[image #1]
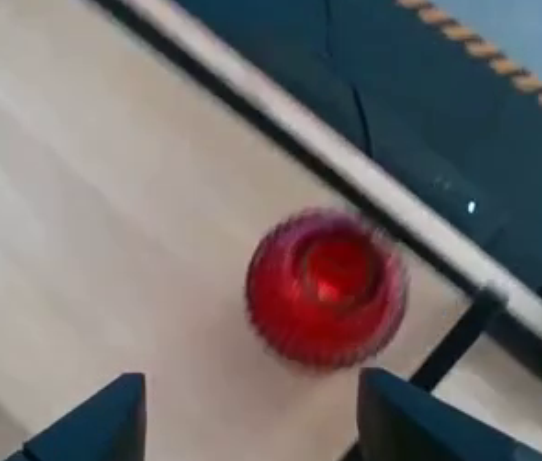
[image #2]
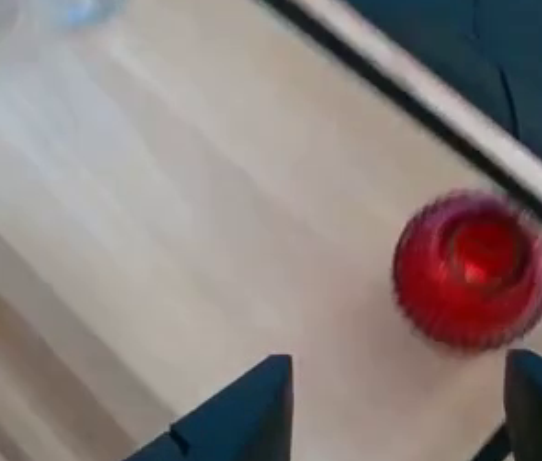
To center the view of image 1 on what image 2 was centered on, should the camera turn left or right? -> left
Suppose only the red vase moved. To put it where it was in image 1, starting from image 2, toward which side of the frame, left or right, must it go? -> left
